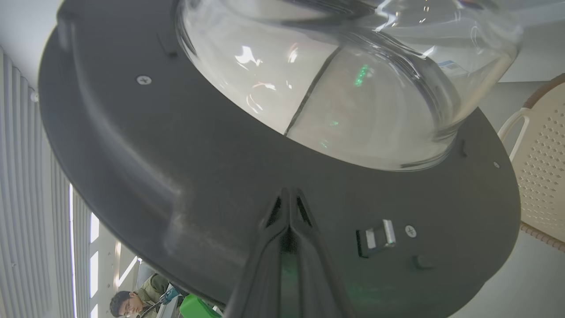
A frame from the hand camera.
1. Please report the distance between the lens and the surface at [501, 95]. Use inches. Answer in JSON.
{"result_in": 20}
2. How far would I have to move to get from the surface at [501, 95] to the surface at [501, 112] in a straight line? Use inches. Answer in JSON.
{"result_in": 2}
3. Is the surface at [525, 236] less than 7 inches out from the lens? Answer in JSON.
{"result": false}
